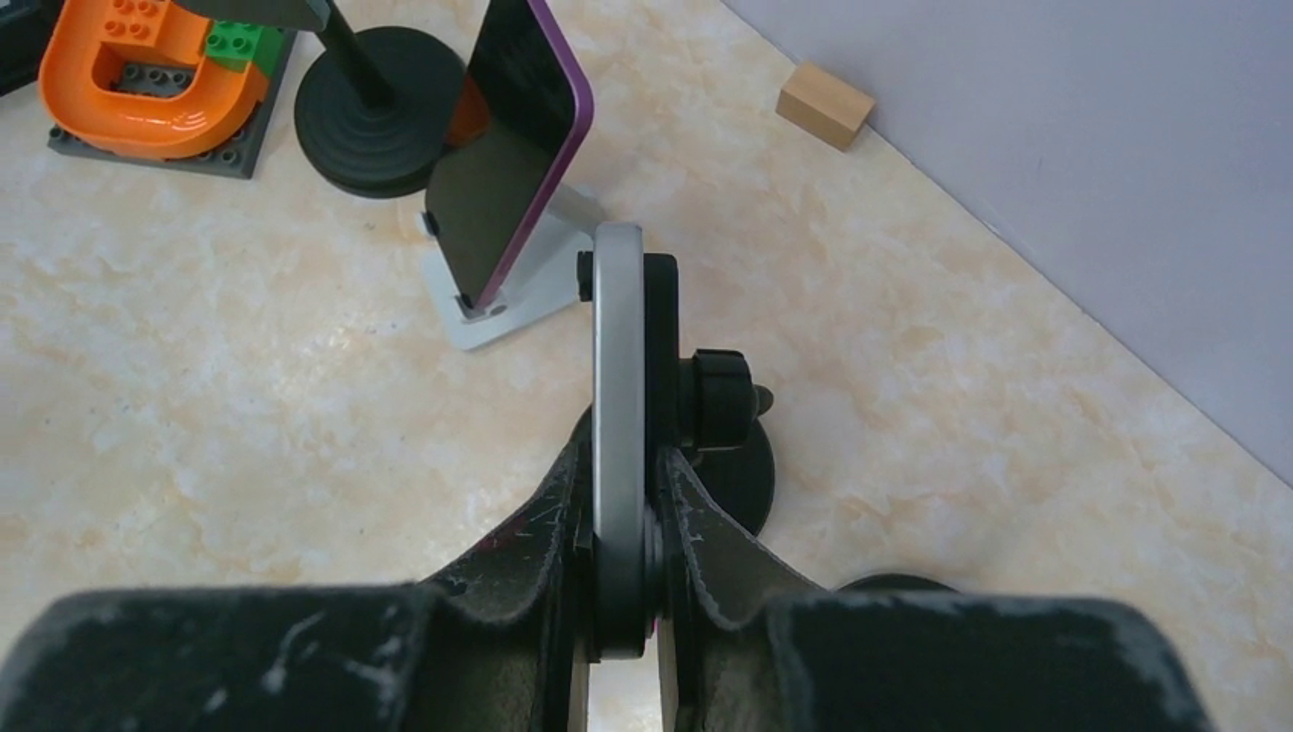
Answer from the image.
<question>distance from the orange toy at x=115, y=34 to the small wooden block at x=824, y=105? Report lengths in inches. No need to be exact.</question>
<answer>Estimated: 17 in.</answer>
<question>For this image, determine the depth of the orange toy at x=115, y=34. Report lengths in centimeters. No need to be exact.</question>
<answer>Approximately 40 cm.</answer>
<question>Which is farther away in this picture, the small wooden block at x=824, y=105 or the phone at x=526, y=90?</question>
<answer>It's the small wooden block.</answer>
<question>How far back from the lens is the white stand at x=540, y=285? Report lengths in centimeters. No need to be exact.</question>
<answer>The white stand at x=540, y=285 sits about 38 cm away.</answer>
